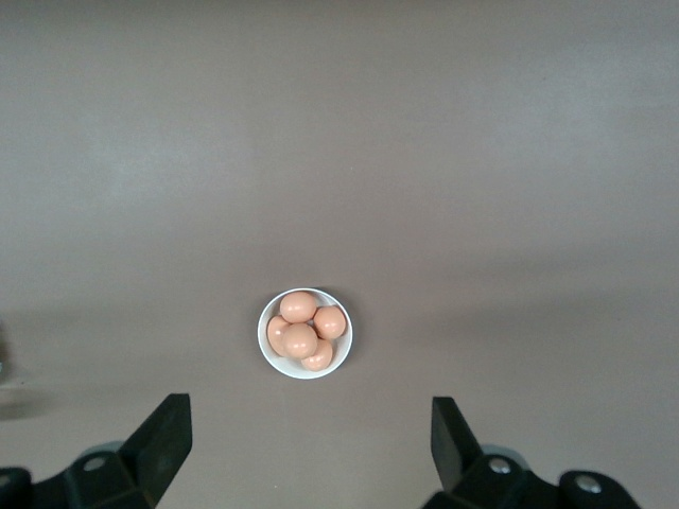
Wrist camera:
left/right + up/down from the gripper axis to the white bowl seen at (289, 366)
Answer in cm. left 5.4 centimetres; down 12.4 centimetres
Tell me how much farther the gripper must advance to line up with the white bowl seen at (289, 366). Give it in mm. 354 millimetres
